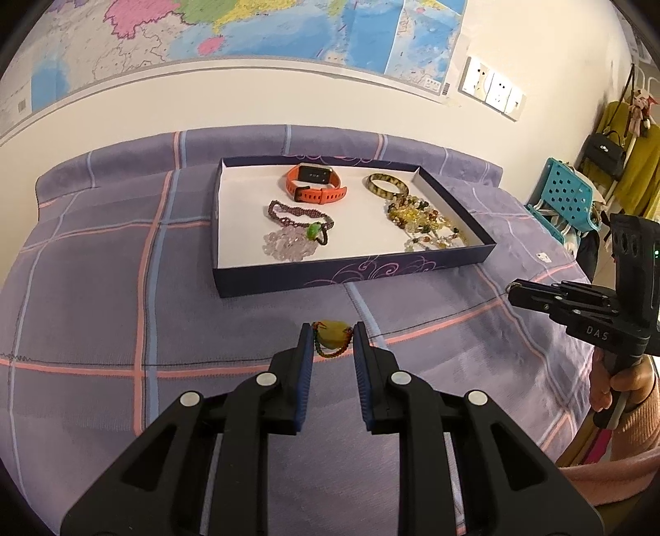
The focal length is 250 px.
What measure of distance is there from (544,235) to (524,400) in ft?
1.350

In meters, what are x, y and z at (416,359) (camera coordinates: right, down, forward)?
(0.064, 0.070, 0.173)

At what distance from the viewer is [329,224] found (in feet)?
0.835

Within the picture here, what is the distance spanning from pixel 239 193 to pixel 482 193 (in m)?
0.444

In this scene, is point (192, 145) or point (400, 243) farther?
point (192, 145)

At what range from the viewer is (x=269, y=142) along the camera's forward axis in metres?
0.343

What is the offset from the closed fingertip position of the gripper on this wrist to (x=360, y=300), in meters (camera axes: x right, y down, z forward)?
(0.023, -0.007, 0.072)

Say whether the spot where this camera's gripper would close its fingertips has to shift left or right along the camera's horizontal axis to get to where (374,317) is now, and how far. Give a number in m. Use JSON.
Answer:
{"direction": "right", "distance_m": 0.034}

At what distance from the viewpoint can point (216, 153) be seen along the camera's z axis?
32.1 centimetres

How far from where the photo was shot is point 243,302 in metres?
0.178

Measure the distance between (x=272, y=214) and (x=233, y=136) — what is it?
0.597 feet

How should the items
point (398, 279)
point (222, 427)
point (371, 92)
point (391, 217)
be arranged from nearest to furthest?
point (222, 427), point (398, 279), point (391, 217), point (371, 92)

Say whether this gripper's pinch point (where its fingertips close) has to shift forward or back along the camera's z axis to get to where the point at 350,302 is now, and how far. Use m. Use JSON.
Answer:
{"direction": "forward", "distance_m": 0.069}

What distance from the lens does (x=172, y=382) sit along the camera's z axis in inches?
4.88

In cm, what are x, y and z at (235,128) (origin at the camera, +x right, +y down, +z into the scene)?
(-14.3, -20.6, 31.9)

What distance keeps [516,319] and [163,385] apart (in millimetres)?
323

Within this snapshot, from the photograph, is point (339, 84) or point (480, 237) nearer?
point (480, 237)

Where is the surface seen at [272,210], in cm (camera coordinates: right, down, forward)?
(-5.8, -5.5, 24.0)

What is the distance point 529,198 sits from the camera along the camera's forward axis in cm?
74.0

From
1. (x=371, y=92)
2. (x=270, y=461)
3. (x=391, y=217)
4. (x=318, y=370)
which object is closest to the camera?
(x=270, y=461)

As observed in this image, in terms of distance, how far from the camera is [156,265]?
0.178 m

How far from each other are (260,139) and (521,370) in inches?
17.19

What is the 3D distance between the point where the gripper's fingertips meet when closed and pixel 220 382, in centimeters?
7.8

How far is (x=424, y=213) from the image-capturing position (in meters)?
0.309

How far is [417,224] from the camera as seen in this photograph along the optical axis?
0.284 metres

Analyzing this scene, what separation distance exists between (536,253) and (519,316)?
0.642 feet
